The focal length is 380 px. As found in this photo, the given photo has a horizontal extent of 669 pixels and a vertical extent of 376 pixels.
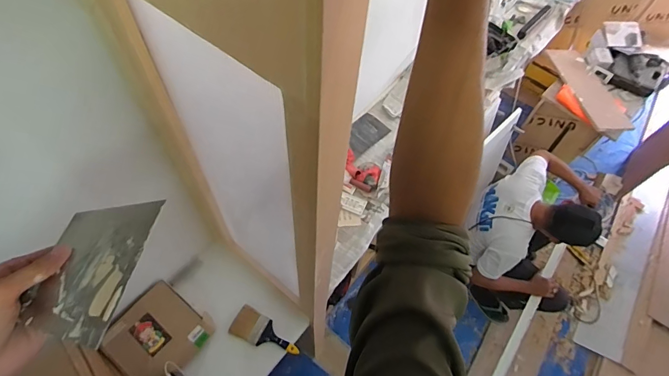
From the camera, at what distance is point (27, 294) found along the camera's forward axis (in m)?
0.346

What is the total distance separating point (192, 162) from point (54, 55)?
383 millimetres

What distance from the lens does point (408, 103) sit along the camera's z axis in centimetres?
31.3

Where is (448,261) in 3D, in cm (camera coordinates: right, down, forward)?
(9.5, 6.1, 31.5)

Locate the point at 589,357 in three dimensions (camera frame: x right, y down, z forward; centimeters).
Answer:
(153.2, 101.8, 225.5)

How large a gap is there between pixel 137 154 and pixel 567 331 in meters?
2.529

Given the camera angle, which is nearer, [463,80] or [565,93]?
[463,80]

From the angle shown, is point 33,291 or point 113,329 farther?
point 113,329

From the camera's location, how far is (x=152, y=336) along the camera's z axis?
1.260 meters

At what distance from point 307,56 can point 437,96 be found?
135 mm

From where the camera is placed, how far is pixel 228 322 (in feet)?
4.540

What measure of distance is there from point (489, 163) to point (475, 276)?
2.776 feet

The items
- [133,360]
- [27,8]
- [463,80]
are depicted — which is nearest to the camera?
[463,80]

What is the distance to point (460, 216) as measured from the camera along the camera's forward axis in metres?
0.329

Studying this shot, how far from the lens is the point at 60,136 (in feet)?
2.935

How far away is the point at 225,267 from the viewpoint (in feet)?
4.718

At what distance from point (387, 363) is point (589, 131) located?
8.568 feet

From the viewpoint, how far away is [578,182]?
198.6 cm

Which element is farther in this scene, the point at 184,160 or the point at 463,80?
the point at 184,160

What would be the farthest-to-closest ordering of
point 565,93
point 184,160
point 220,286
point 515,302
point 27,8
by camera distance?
point 565,93
point 515,302
point 220,286
point 184,160
point 27,8

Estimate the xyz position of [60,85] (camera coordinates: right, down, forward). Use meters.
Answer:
(-0.635, -0.238, 0.870)

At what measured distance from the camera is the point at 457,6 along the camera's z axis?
24.6 cm

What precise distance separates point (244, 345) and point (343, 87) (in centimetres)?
117.1
